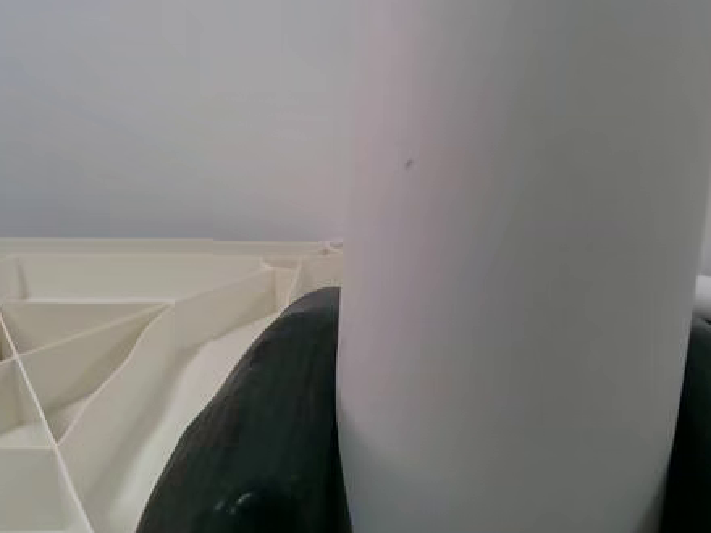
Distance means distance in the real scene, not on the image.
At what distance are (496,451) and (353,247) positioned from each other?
0.024 metres

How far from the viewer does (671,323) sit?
0.058m

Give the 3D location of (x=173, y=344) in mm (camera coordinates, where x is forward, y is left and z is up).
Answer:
(387, 103, -44)

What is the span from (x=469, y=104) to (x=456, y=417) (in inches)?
1.05

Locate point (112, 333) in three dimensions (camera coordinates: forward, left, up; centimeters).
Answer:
(34.1, 12.0, -3.3)

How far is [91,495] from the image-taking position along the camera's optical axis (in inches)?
10.34

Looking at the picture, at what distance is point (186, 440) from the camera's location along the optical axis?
0.214ft

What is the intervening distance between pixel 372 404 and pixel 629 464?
0.024m

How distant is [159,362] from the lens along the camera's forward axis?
36.0 cm

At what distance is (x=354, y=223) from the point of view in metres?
0.065

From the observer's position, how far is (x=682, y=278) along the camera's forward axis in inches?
2.28

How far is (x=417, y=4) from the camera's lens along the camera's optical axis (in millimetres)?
57

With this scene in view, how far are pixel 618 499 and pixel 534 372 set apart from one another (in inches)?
0.61

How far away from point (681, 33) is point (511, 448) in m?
0.039

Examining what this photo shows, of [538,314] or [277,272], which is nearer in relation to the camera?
[538,314]

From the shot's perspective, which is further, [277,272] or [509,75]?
[277,272]

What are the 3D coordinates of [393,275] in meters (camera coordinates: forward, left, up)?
(0.059, -0.004, -0.001)

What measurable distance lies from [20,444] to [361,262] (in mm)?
289

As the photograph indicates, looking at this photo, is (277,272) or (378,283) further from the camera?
(277,272)

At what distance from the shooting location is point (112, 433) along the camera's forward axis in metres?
0.286

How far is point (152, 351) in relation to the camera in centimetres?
35.4
